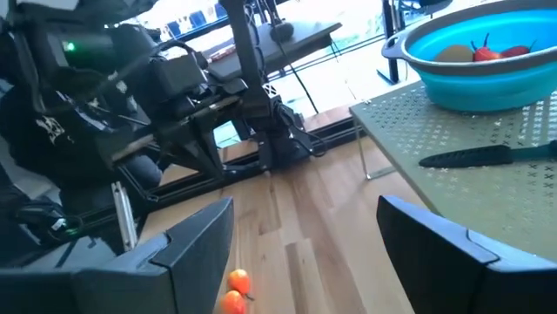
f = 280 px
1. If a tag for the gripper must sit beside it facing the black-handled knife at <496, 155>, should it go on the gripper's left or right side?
right
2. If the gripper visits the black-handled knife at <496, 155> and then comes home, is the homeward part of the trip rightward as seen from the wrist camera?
no
